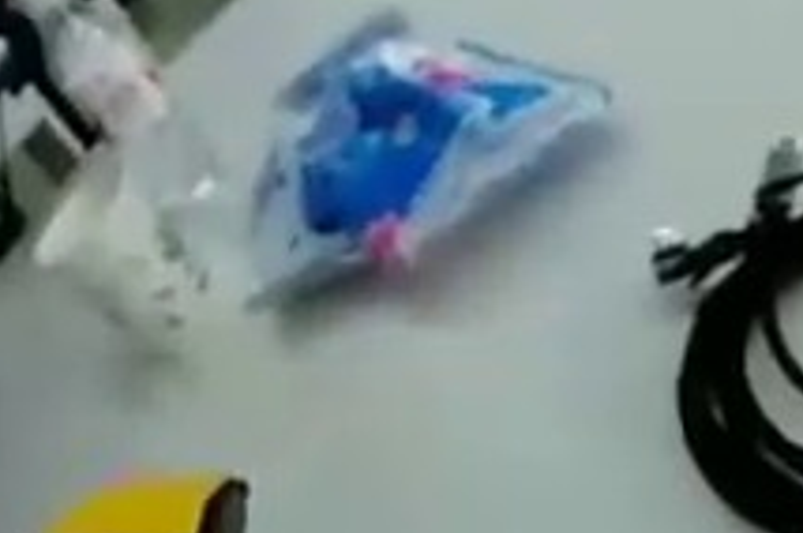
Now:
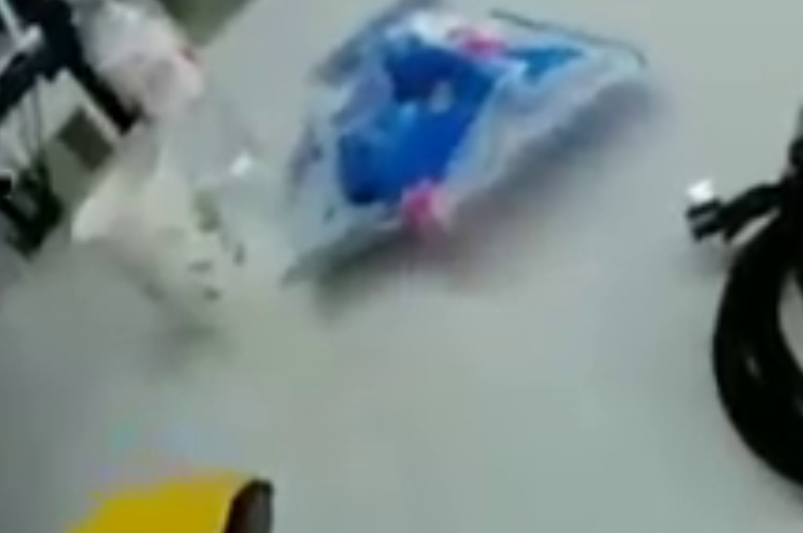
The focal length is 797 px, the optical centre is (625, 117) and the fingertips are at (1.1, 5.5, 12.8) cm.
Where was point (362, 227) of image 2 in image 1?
[325, 258]
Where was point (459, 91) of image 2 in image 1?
[424, 126]
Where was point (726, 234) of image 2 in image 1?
[692, 278]
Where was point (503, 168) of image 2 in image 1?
[468, 204]
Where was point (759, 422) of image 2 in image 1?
[724, 467]
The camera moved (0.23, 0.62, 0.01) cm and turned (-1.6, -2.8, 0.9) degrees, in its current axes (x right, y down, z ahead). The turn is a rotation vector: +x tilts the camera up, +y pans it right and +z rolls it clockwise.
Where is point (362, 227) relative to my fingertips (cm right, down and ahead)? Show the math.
Match in image 1: (325, 258)
Lens distortion: too large to triangulate
Depth by eye ~ 31.5 cm
Right of the camera ~ -10.9 cm
Down from the camera ~ 4.5 cm
From the fingertips = (right, down, depth) - fingertips = (-10.9, 4.5, 31.5) - (1.1, 5.5, 12.8) = (-12.0, -1.0, 18.7) cm
Is that point where the fingertips would close? no
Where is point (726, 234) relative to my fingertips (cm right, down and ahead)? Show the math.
Match in image 1: (692, 278)
Lens distortion: too large to triangulate
Depth by eye ~ 22.7 cm
Right of the camera = (x - centre x) * depth / focal length = (726 - 625) * 22.7 / 797 = 2.9 cm
Down from the camera = (y - centre y) * depth / focal length = (234 - 117) * 22.7 / 797 = 3.3 cm
From the fingertips = (right, down, depth) - fingertips = (2.9, 3.3, 22.7) - (1.1, 5.5, 12.8) = (1.8, -2.2, 9.9) cm
Is that point where the fingertips would close? no
